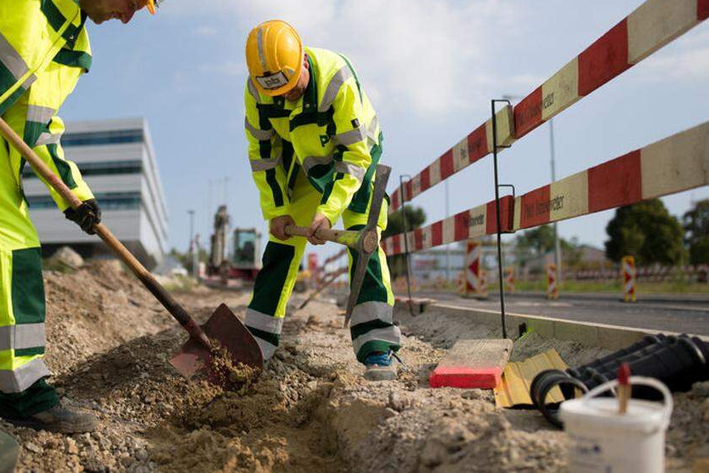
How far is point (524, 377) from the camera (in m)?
3.236
